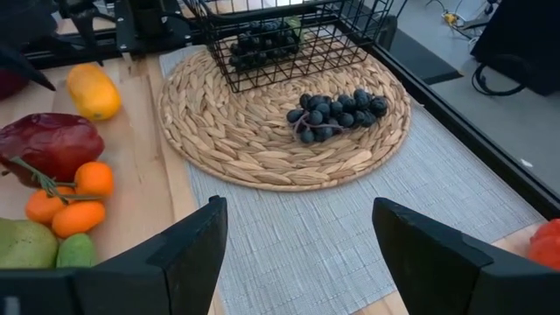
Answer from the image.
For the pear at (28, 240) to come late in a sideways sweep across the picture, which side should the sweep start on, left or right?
right
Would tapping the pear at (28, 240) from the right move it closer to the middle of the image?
no
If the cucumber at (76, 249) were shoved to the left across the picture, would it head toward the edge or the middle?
the edge
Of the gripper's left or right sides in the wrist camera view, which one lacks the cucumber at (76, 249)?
right
